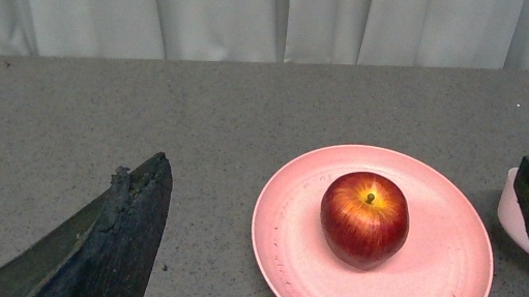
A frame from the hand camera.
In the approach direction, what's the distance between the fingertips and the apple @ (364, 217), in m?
0.172 metres
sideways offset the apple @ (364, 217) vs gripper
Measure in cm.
4.4 centimetres right
